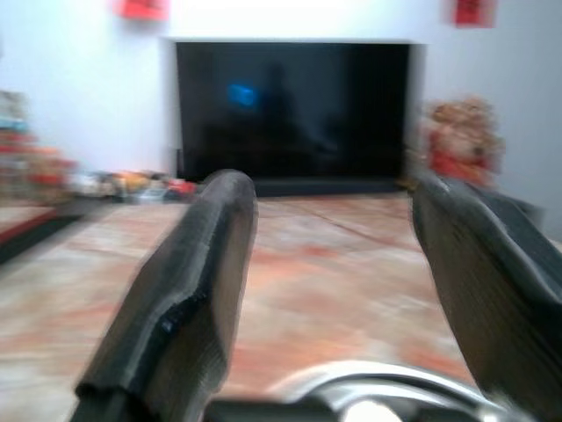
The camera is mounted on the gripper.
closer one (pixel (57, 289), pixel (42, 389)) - pixel (42, 389)
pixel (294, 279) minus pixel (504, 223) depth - 393 mm
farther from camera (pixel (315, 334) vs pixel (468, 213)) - pixel (315, 334)
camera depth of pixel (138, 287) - 59 mm
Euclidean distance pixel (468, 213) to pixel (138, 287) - 64 mm
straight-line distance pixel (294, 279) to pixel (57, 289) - 300 mm
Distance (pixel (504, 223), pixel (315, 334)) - 299 mm
